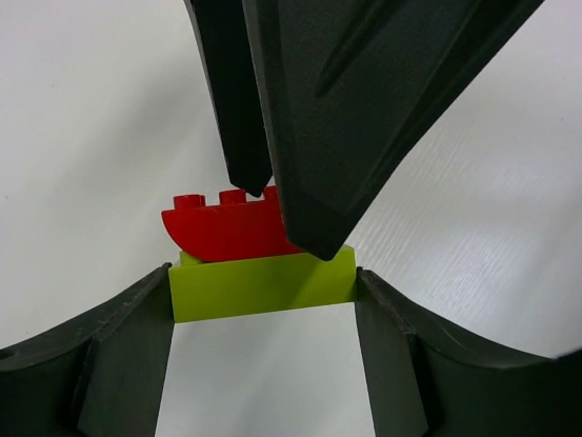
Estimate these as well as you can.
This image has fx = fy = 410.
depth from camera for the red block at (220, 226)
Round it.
14 cm

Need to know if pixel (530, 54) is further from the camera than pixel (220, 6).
yes

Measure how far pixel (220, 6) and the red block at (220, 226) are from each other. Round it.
8 cm

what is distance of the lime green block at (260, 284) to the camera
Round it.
14 cm

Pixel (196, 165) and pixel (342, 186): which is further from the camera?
pixel (196, 165)

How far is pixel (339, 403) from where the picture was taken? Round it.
30 cm

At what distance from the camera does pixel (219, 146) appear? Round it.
32 cm

